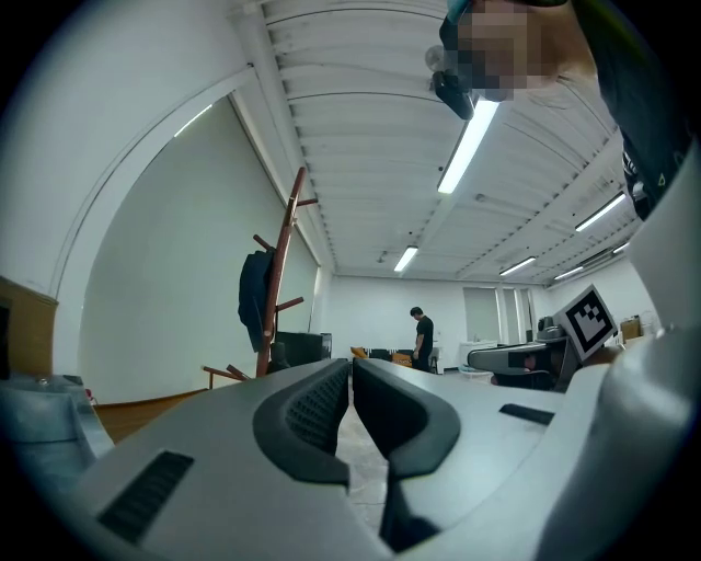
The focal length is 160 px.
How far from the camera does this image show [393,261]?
164.69 inches

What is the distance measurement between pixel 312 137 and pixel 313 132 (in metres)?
0.07

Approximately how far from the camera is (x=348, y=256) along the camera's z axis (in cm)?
420.2

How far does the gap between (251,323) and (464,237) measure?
383.4 centimetres

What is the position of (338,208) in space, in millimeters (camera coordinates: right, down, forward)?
(-185, -1154, 2530)

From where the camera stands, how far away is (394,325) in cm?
443.0

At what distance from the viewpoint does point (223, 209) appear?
1.00 metres

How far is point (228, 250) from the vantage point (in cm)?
111.5

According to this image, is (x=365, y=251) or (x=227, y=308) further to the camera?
(x=365, y=251)

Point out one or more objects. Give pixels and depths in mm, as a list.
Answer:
- stand [279, 262]: 492 mm

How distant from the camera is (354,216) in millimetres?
2707

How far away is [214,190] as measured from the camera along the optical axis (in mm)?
869

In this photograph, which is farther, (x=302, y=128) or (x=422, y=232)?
(x=422, y=232)

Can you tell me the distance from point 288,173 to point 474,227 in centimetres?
322.0

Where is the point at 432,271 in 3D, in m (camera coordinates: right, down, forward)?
(2.469, -0.285, 4.721)

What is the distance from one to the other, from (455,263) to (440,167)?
3226 mm

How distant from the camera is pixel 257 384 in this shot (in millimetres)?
64

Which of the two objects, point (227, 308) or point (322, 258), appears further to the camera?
point (322, 258)
